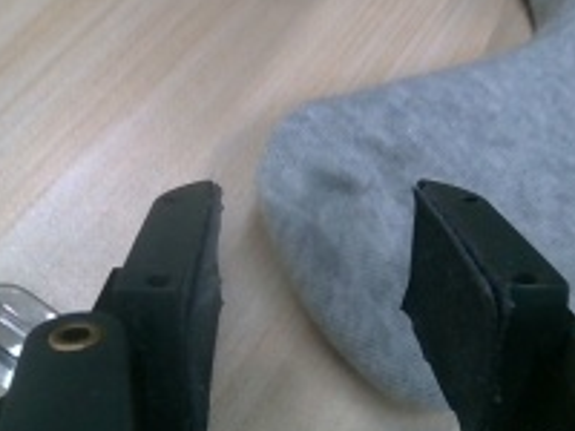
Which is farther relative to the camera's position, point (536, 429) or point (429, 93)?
point (429, 93)

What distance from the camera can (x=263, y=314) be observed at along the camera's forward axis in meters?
0.120

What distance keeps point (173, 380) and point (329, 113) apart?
75 mm

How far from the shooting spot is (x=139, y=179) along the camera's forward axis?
0.125 meters

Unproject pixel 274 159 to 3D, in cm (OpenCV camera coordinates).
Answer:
(-0.3, -1.2, 12.8)

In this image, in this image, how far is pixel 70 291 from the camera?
11.2 cm

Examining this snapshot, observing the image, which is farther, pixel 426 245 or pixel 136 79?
pixel 136 79

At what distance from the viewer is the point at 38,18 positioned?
0.134 metres

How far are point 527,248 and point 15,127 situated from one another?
3.84 inches

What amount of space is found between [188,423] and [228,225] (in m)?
0.055

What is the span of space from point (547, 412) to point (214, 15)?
0.370 ft

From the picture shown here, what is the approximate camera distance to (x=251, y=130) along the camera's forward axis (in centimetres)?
13.7

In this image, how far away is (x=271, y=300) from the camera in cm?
12.2

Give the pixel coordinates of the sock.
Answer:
[510,156]

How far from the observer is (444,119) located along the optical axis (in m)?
0.138

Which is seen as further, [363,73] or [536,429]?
[363,73]

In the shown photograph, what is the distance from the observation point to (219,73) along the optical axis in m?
0.141

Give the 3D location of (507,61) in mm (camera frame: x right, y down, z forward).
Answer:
(55, -39, 159)
